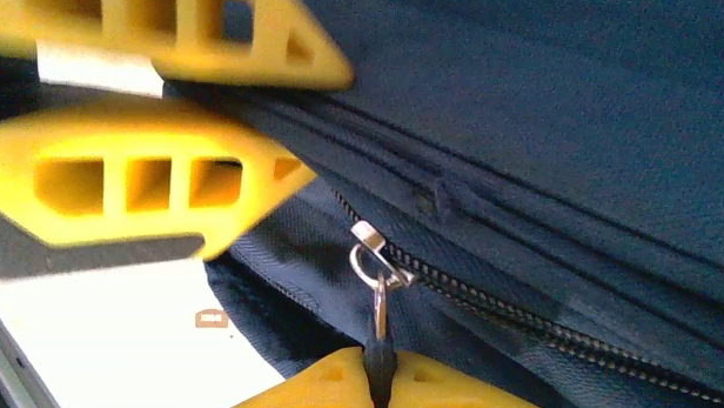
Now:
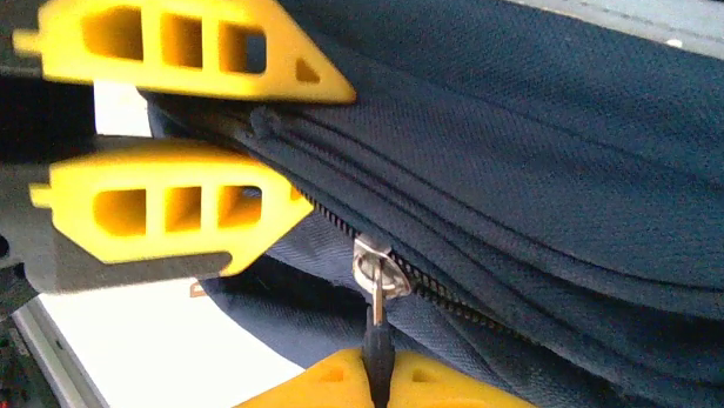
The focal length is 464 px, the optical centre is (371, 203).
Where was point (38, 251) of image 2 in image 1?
out of view
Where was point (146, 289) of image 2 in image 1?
[116, 304]
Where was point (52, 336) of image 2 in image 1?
[12, 354]
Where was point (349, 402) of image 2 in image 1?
on the gripper
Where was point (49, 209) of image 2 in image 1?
out of view
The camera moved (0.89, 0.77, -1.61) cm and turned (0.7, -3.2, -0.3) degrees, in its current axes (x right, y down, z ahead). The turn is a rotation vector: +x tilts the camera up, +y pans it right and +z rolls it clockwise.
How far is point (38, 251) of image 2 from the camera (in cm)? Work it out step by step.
In image 1: out of view, so can't triangulate
Estimated depth ~ 9.0 cm
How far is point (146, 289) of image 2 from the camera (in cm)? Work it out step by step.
In image 1: (116, 304)
Lens distortion: small
Without the rotation = (116, 304) rotated by (-0.7, 3.2, 0.3) degrees = (148, 306)
Parallax in y = 306 - 289 = 17 px
Pixels from centre = 306 - 203 = 103 px
Depth = (focal length * move down - pixels from centre * move ahead) / parallax = (464 * 0.77 - 103 * (-1.61)) / 17 = (357.28 - (-165.83)) / 17 = 523.11 / 17 = 30.8 cm
